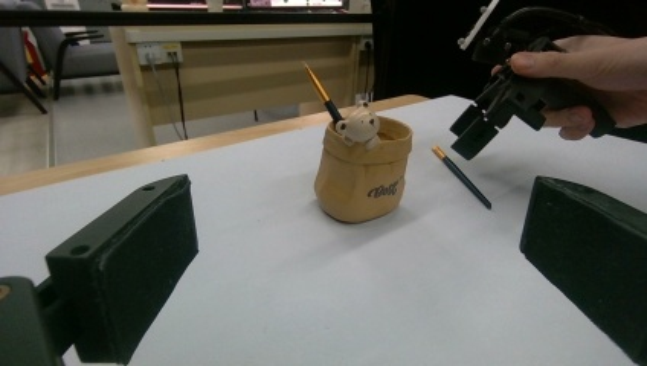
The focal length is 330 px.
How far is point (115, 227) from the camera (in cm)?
6.7
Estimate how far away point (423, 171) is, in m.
0.39
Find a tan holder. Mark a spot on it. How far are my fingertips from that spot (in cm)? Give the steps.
Where the fingertips would meet: at (353, 188), depth ~ 11.2 cm
Tan holder: at (360, 174), depth ~ 27.2 cm
Ahead = object depth - fingertip depth = 27.2 - 11.2 = 16.0 cm
Right of the fingertips ~ 2.1 cm
Down from the fingertips ~ -0.9 cm
Distance = sqrt(ahead**2 + right**2 + down**2) = sqrt(16.0**2 + 2.1**2 + (-0.9)**2) = 16.2 cm
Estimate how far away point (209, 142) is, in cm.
49.2
